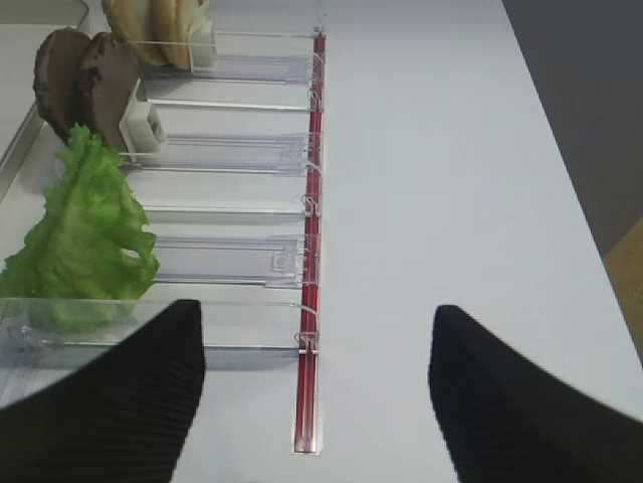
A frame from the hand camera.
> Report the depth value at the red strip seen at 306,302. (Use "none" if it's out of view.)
Approximately 31.6 centimeters.
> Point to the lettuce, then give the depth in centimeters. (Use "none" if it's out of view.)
85,237, 26.6 centimeters
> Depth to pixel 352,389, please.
28.8 centimeters.
